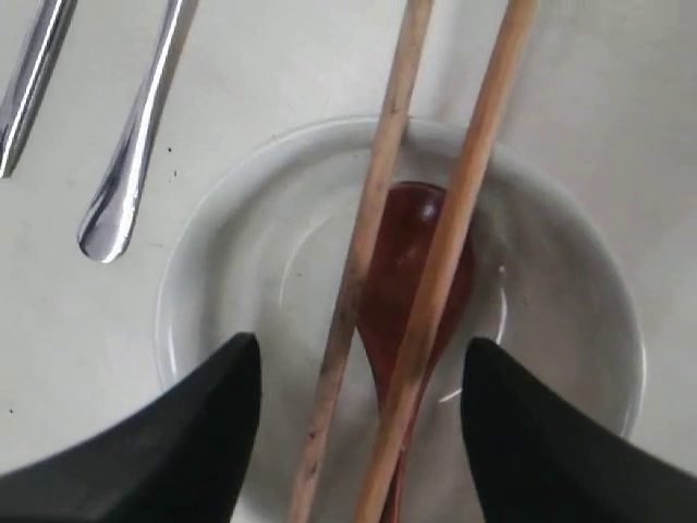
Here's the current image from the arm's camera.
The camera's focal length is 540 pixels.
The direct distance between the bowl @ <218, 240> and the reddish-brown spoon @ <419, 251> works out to 6 centimetres.
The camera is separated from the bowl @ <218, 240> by 15 centimetres.
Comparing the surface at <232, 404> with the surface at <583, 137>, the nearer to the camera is the surface at <232, 404>.
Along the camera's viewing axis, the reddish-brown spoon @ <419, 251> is 16 centimetres out.
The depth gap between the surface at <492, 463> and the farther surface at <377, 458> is 5 centimetres.
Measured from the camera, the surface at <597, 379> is 14 centimetres away.
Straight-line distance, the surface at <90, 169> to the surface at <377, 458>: 15 centimetres.
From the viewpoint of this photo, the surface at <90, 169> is 21 centimetres away.
